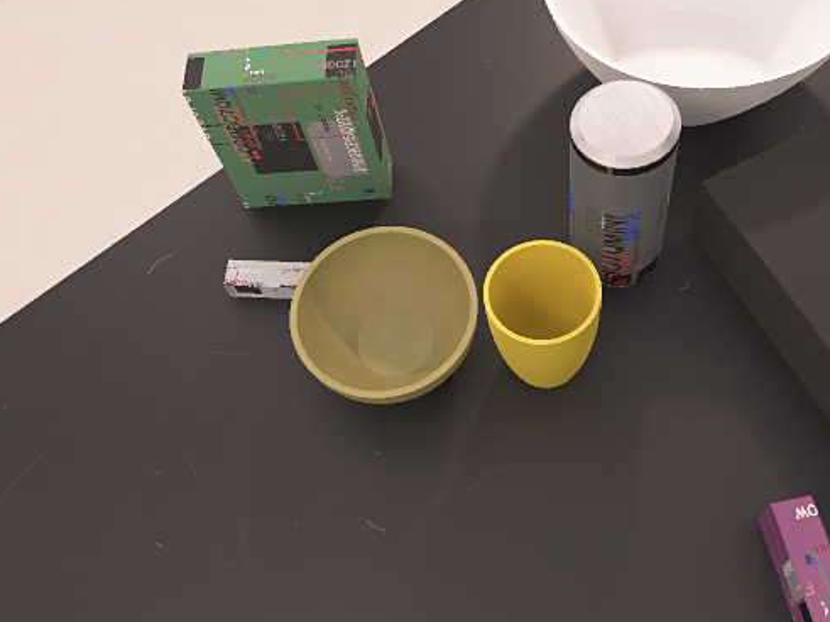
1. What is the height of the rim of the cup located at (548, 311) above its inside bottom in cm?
About 8 cm
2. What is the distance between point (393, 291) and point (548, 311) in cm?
About 10 cm
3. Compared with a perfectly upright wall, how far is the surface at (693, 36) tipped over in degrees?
About 90 deg
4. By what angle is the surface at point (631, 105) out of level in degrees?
About 0 deg
